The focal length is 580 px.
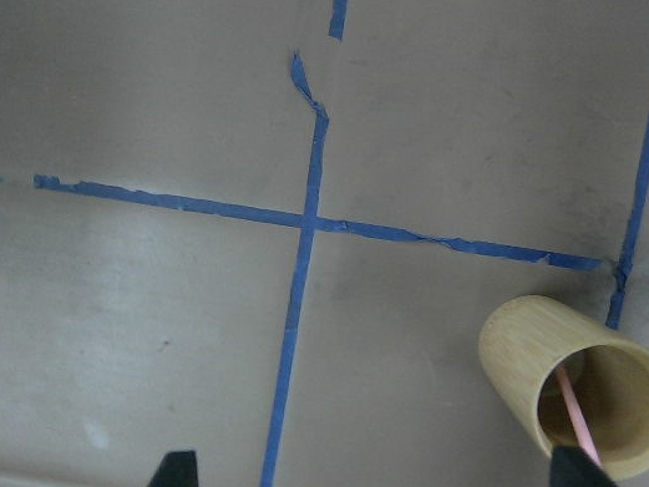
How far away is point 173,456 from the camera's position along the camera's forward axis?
141 mm

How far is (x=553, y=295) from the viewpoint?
43.2cm

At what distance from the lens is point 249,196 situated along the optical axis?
43.3cm

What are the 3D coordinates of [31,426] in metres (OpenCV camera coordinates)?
(-0.233, 0.146, 0.458)

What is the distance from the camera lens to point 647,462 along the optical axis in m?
0.31

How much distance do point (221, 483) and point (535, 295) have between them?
0.28 m

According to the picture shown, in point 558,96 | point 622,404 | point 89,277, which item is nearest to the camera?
point 622,404

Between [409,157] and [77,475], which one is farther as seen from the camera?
[77,475]

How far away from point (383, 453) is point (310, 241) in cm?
17.7

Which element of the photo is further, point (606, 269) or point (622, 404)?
point (606, 269)

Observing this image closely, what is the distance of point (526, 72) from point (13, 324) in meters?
0.43

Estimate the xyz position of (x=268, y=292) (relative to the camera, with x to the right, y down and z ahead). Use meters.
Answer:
(-0.043, 0.037, 0.440)

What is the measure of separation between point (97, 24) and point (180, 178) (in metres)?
0.13

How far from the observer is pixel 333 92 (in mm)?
422

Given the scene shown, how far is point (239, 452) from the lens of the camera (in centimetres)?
45.3

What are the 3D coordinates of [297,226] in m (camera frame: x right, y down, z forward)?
(-0.021, -0.013, 0.434)

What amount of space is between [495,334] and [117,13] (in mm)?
358

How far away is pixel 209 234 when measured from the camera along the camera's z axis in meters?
0.44

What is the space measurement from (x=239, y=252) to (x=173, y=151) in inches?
3.52

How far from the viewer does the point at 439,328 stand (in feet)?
1.43

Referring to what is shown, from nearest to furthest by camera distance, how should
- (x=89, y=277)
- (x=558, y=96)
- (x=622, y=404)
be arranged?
(x=622, y=404), (x=558, y=96), (x=89, y=277)

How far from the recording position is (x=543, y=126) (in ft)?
1.37

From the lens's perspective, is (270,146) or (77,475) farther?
(77,475)
